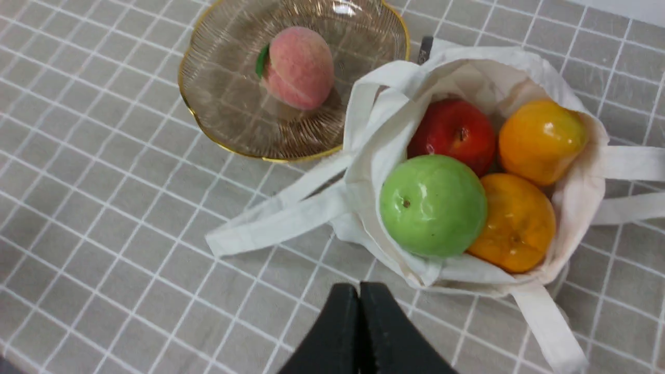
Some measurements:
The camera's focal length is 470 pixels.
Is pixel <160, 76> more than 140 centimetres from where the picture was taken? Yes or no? no
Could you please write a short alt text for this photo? Colourful fruit is gathered in an open white bag beside a glass dish on a grey tiled surface, seen from above.
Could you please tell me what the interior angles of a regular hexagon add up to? The interior angles of a regular hexagon add up to 720 degrees.
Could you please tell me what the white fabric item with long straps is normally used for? It is a bag normally used for carrying things such as groceries.
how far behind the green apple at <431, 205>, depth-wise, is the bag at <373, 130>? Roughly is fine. approximately 6 centimetres
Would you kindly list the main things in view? A cloth bag, several fruits, a clear gold-rimmed dish and a tiled surface.
